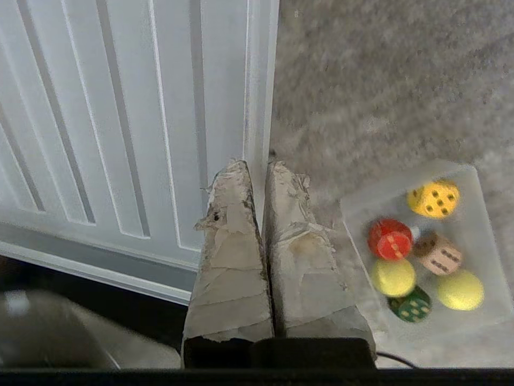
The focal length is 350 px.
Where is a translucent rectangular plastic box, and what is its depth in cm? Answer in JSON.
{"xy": [467, 235], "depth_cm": 52.7}
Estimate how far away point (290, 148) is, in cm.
52.7
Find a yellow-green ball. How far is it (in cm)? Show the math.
Pixel: (460, 286)
Edges: (460, 269), (460, 310)
Size in pixels = 310 - 269 = 41 px
Physical size ≈ 6.2 cm
Depth = focal length · physical size / size in pixels = 350 · 6.2 / 41 = 52.9 cm
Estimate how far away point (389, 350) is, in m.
0.64
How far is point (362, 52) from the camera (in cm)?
47.3
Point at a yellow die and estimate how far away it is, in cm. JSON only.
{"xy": [433, 199], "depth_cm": 48.2}
